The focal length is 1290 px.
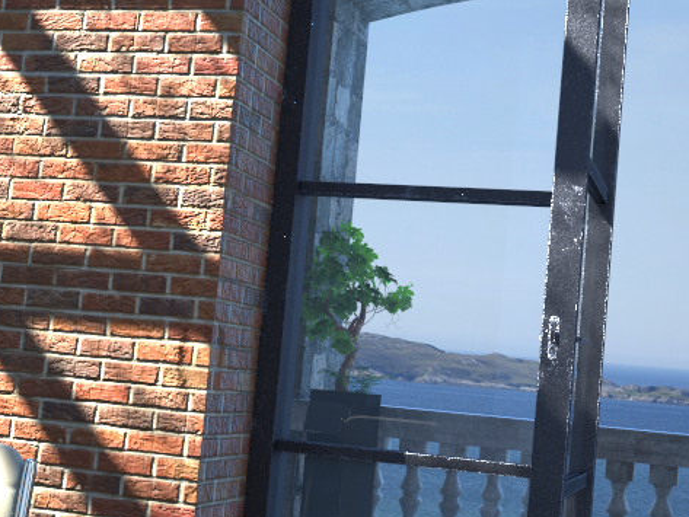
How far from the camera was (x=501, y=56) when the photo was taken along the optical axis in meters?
4.07

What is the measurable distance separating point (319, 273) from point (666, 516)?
365cm

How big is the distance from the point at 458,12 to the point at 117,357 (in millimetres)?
1527

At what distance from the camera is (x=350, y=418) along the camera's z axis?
13.4 feet

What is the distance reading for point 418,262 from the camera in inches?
160

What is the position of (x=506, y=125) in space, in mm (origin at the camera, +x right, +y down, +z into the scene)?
(505, -414, 4046)

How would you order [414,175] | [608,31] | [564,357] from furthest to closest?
[414,175], [608,31], [564,357]

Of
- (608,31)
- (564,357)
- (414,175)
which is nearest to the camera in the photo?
(564,357)

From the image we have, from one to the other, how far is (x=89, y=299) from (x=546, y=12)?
5.47 ft

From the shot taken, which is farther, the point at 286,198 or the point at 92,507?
the point at 286,198

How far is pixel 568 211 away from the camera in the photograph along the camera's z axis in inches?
123

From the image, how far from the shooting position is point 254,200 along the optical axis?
399cm

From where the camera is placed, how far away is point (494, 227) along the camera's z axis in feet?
13.2

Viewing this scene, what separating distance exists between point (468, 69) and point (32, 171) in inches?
54.9

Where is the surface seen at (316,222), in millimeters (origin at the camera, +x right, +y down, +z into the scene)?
(-90, -117, 4185)

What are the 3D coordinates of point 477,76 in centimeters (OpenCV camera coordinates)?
(42, -57, 409)

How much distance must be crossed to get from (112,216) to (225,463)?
32.2 inches

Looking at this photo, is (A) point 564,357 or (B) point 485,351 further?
(B) point 485,351

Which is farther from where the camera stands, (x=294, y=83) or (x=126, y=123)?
(x=294, y=83)

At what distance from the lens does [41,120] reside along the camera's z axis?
396 cm

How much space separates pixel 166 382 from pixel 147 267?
0.35 meters

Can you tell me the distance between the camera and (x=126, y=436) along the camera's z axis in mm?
3768

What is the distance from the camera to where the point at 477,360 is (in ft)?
13.1
